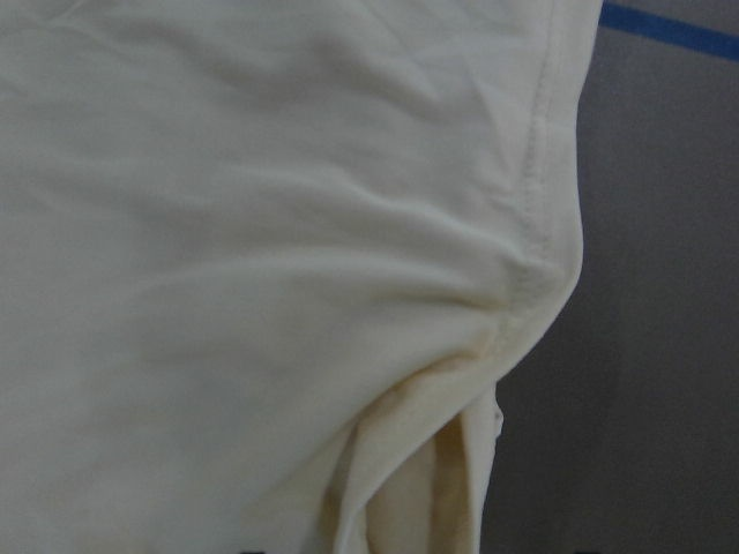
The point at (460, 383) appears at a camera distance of 7 inches.
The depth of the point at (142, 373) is 7 inches.
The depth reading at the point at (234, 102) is 8 inches.
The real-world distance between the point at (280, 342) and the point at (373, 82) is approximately 4 inches.
